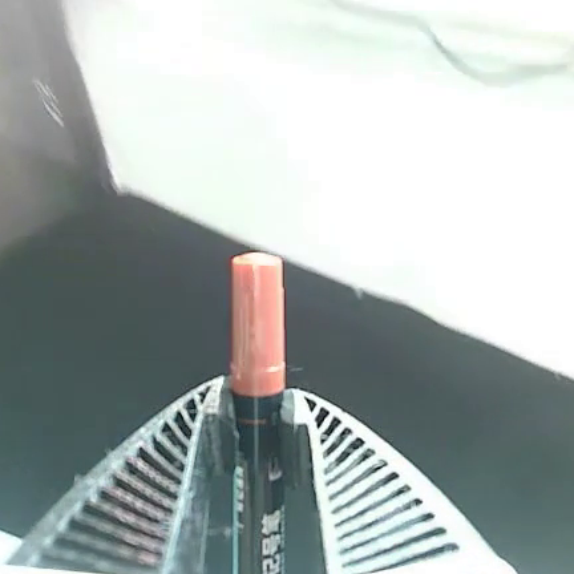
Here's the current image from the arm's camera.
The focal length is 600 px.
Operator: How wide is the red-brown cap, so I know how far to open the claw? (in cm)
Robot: 1.1 centimeters
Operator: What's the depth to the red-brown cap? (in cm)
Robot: 12.6 centimeters
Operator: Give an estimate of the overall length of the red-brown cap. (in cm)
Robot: 3.0 centimeters
